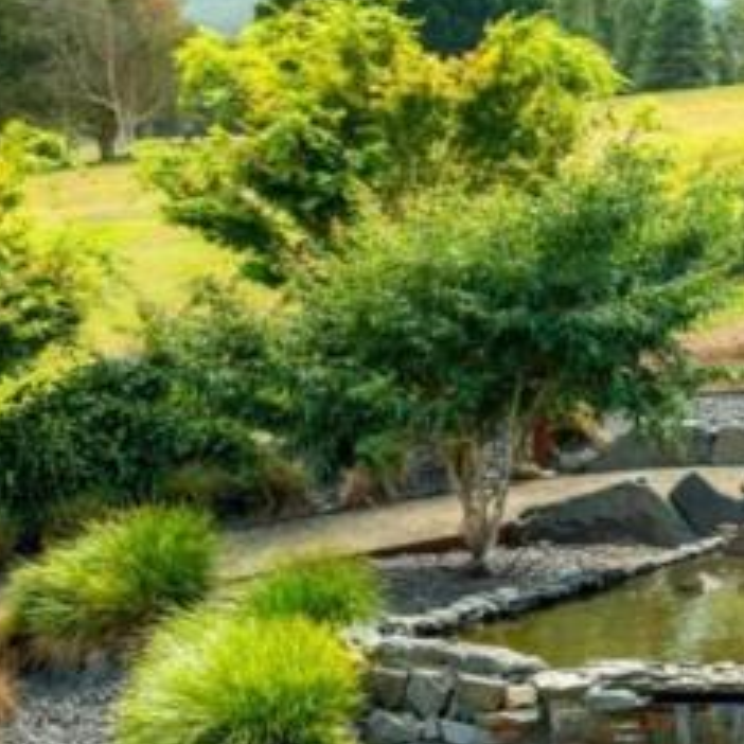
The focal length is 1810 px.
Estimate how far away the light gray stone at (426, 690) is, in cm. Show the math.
Endpoints: (427, 669), (427, 718)
Physical size ≈ 21.8 cm
Size in pixels = 718 - 669 = 49 px
Distance = focal length · physical size / size in pixels = 1810 · 21.8 / 49 = 805.3 cm
